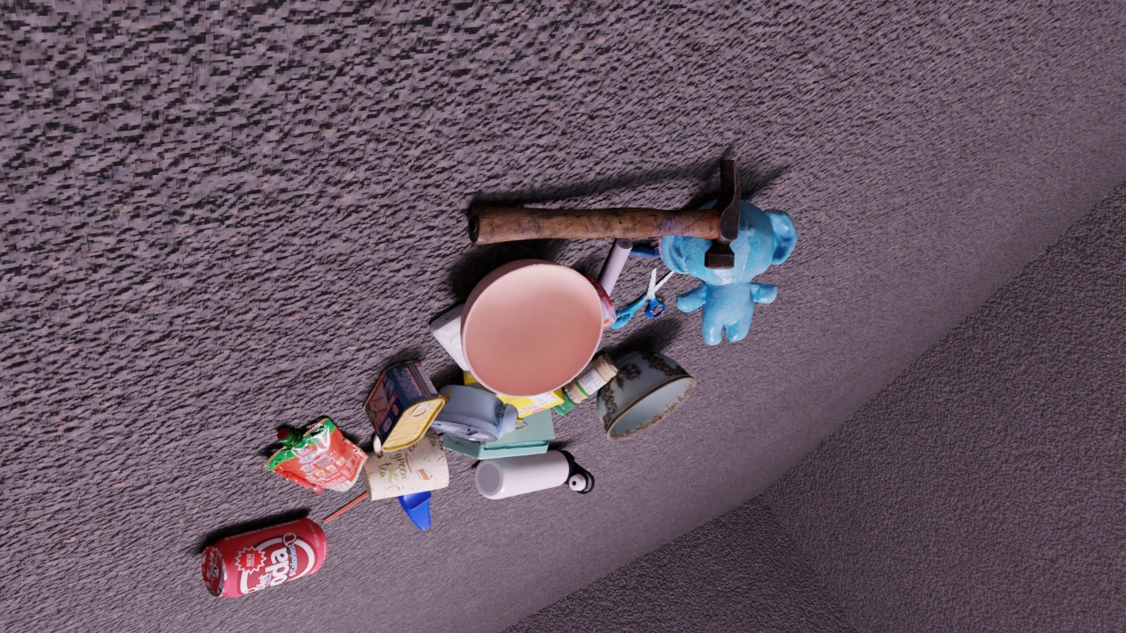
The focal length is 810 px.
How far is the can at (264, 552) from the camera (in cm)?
104.0
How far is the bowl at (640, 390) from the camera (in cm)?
123.7
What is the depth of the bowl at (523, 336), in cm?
84.4
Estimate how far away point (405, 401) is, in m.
0.882
